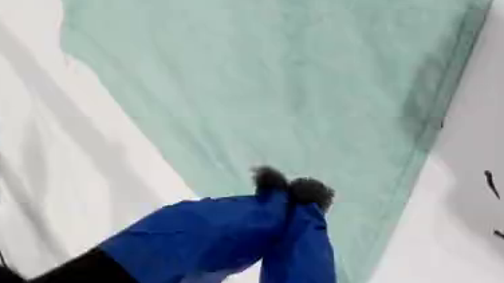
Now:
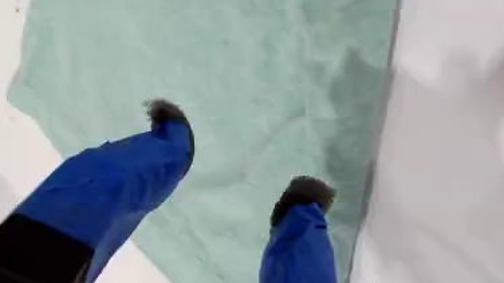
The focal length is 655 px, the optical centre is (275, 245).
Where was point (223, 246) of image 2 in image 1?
[265, 107]
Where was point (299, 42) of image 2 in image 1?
out of view
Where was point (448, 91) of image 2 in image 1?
out of view
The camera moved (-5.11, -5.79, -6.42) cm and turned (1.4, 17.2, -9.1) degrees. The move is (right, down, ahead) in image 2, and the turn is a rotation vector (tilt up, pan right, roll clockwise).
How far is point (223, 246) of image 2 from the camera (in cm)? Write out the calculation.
Match in image 1: (265, 107)
Lens distortion: small
Corrected for the turn = (265, 107) rotated by (-1.4, -17.2, 9.1) degrees = (85, 102)
Shift in y = 102 - 246 = -144 px
Pixels from centre = 102 - 245 = -143 px
Depth = (focal length × move down - pixels from centre × move ahead) / shift = (655 × (-5.79) - (-143) × (-6.42)) / (-144) = (-3792.45 - 918.06) / (-144) = -4710.51 / (-144) = 32.7 cm
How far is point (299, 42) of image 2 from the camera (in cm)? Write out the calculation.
Match in image 1: out of view, so can't triangulate
Estimated depth ≈ 27.5 cm
